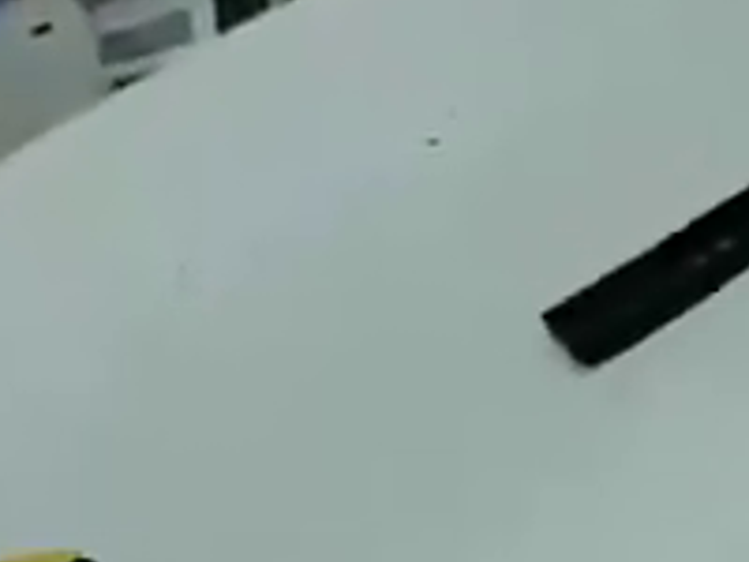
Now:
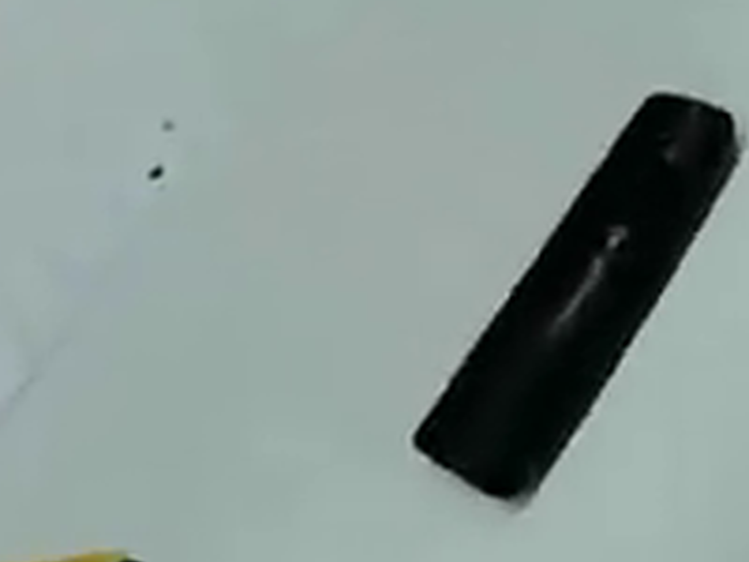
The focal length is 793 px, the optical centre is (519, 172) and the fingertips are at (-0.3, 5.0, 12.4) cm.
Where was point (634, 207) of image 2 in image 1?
[743, 231]
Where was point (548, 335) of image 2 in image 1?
[660, 285]
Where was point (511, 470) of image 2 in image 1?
[599, 347]
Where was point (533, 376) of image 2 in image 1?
[637, 301]
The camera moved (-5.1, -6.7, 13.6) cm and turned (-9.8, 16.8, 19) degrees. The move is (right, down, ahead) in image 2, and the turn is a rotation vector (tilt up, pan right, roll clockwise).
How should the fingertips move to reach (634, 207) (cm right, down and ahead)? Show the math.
Same point in image 1: (743, 231)
Lens distortion: small
With the camera's turn undone = (743, 231) rotated by (9.8, -16.8, -19) degrees = (494, 61)
Parallax in y = 61 − 207 = -146 px
Pixels from centre = 61 − 172 = -111 px
Depth = (focal length × move down − pixels from centre × move ahead) / parallax = (793 × (-6.7) − (-111) × 13.6) / (-146) = (-5313.1 − (-1509.6)) / (-146) = -3803.5 / (-146) = 26.1 cm
Right of the camera = (x − centre x) × depth / focal length = (634 − 519) × 26.1 / 793 = 3.8 cm
Down from the camera = (y − centre y) × depth / focal length = (207 − 172) × 26.1 / 793 = 1.2 cm
From the fingertips = (right, down, depth) − fingertips = (3.8, 1.2, 26.1) − (-0.3, 5.0, 12.4) = (4.1, -3.8, 13.7) cm
If I closed now, would that point be between the fingertips? no
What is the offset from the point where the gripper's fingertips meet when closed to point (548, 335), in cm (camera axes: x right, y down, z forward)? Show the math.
Same point in image 1: (660, 285)
Lens distortion: small
With the camera's turn undone = (660, 285) rotated by (9.8, -16.8, -19) degrees = (435, 137)
Parallax in y = 137 − 335 = -198 px
Pixels from centre = 137 − 172 = -35 px
Depth = (focal length × move down − pixels from centre × move ahead) / parallax = (793 × (-6.7) − (-35) × 13.6) / (-198) = (-5313.1 − (-476)) / (-198) = -4837.1 / (-198) = 24.4 cm
Right of the camera = (x − centre x) × depth / focal length = (548 − 519) × 24.4 / 793 = 0.9 cm
Down from the camera = (y − centre y) × depth / focal length = (335 − 172) × 24.4 / 793 = 5.0 cm
From the fingertips = (right, down, depth) − fingertips = (0.9, 5.0, 24.4) − (-0.3, 5.0, 12.4) = (1.2, 0.0, 12.0) cm
If I closed now, would that point be between the fingertips? no
